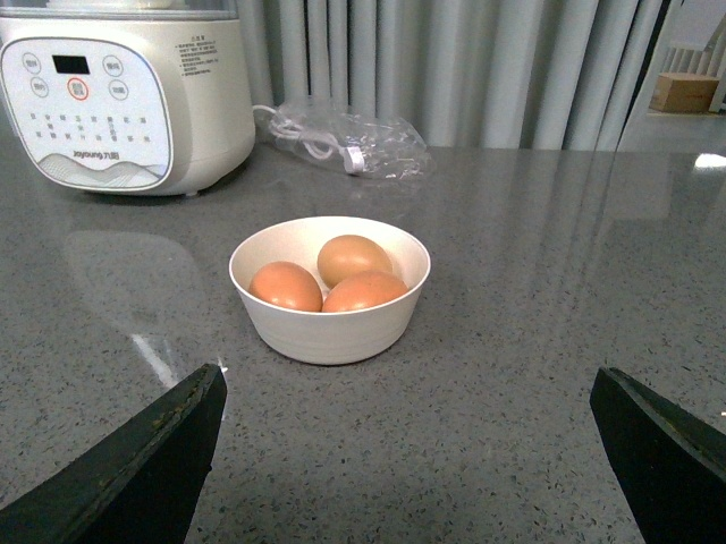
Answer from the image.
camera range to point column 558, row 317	30.0 cm
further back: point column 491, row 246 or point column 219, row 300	point column 491, row 246
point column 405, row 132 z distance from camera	55.0 cm
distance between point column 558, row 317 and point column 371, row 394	14.5 cm
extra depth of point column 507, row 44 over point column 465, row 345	33.9 cm
